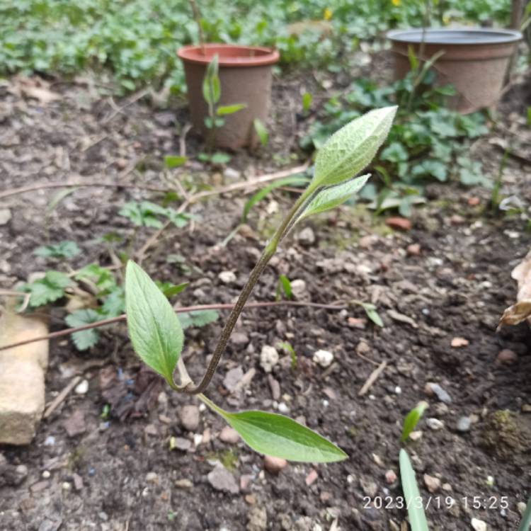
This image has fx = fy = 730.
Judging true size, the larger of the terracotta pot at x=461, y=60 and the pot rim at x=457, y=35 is the pot rim.
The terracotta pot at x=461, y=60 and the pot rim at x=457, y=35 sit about 17 cm from each other.
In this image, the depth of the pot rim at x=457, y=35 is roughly 118 cm.
